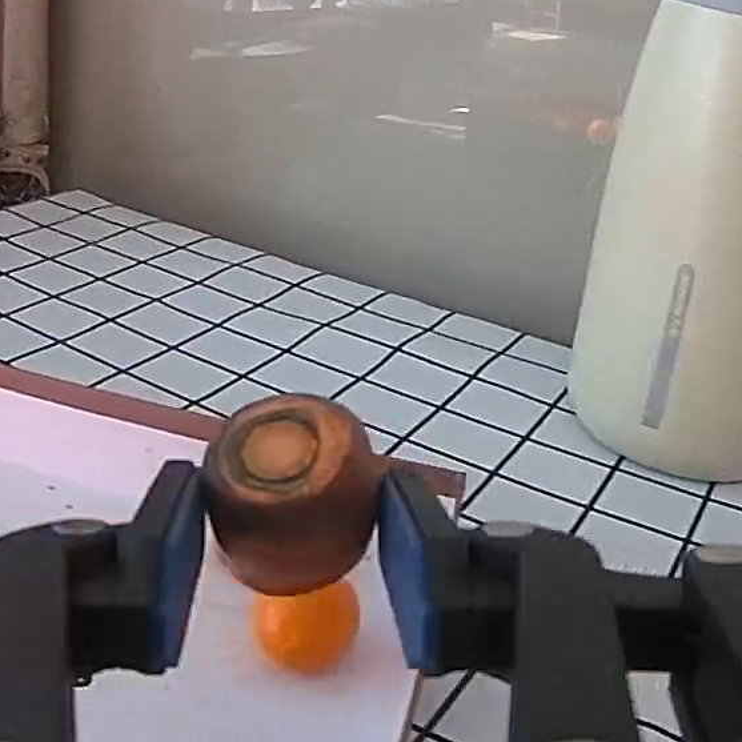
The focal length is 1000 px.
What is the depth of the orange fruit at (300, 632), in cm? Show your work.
True size ~ 3.4 cm
Edge pixels: (254, 640), (358, 624)
Size in pixels = sqrt((358 - 254)**2 + (640 - 624)**2) = 105 px
Depth = focal length * true size / size in pixels = 1000 * 3.4 / 105 = 32.4 cm
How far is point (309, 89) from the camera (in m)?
0.676
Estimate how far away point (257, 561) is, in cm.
13.9
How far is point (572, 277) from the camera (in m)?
0.597
